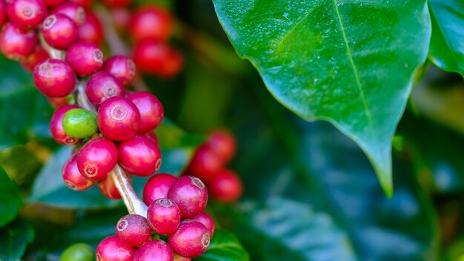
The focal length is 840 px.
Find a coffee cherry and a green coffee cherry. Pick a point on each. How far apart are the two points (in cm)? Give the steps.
Coffee cherry: at (97, 159), depth ≈ 27.1 cm
Green coffee cherry: at (79, 123), depth ≈ 27.5 cm
Gap across the image ≈ 1.3 cm
Depth gap = 27.5 - 27.1 = 0.4 cm
Distance = sqrt(gap across the image^2 + depth gap^2) = sqrt(1.3^2 + 0.4^2) = 1.4 cm
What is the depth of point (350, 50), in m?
0.280
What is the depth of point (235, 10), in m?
0.292
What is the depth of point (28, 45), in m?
0.325
